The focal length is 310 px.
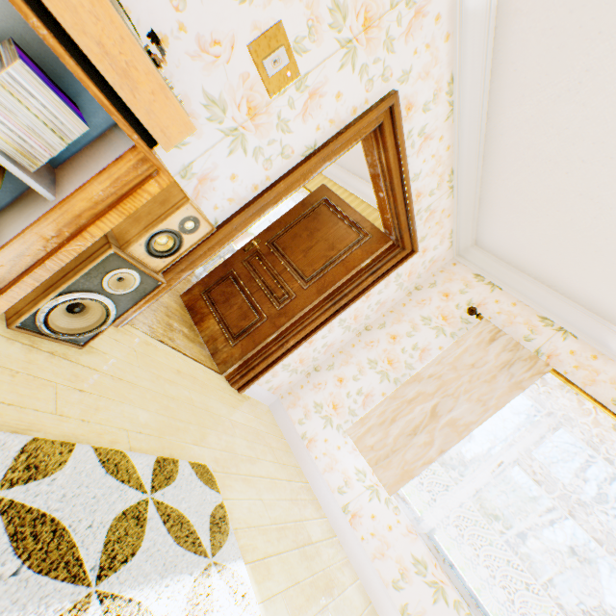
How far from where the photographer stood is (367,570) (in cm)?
267

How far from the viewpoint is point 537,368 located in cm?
286

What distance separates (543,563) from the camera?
48.7m

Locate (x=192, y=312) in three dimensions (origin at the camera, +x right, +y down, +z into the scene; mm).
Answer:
(-1345, 51, 3602)

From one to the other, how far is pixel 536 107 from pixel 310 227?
218cm

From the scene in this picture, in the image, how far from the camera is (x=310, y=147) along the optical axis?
2010 mm

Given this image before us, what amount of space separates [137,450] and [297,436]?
224 centimetres

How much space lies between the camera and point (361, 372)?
11.7ft

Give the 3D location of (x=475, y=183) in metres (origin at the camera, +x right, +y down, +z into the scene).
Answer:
(1.63, -1.21, 2.98)

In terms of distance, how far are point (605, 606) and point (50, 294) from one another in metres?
72.9

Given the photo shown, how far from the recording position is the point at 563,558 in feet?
157

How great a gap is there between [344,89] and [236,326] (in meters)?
2.33

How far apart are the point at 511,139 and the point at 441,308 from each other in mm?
1782

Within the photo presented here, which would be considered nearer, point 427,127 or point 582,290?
point 427,127

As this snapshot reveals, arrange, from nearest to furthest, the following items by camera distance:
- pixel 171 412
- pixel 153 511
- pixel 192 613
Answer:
pixel 192 613 < pixel 153 511 < pixel 171 412

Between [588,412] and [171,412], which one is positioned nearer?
[171,412]

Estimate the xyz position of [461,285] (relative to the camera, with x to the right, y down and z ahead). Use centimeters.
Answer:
(182, -27, 366)

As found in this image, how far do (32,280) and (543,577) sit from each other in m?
73.2

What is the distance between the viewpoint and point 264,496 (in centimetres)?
223

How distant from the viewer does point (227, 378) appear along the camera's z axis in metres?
3.17

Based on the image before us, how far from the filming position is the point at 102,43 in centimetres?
85

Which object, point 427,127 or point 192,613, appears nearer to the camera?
point 192,613

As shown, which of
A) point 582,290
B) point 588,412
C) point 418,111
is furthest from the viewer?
point 582,290
